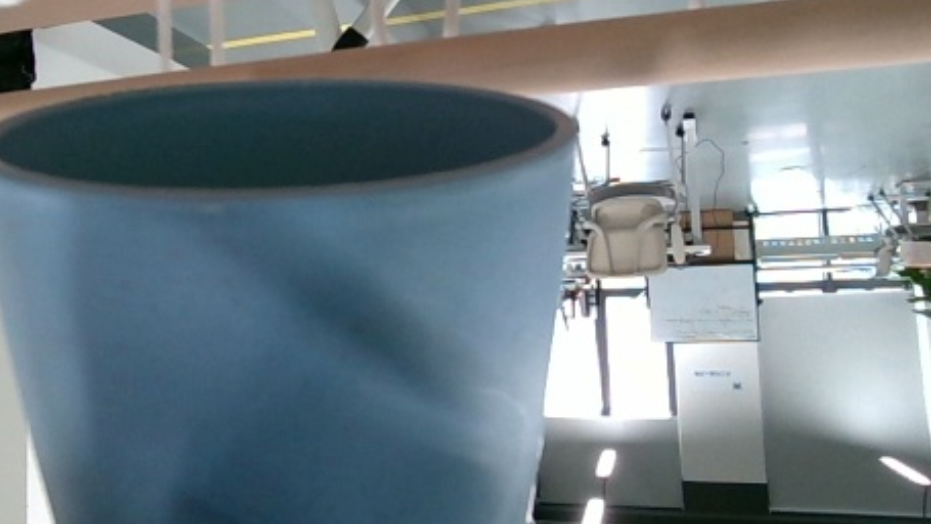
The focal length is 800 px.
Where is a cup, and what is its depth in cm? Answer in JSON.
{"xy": [279, 398], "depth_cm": 9.1}
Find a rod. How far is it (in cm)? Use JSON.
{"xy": [522, 52], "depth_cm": 14.8}
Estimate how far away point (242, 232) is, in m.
0.08
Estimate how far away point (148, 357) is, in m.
0.09
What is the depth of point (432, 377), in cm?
9.6
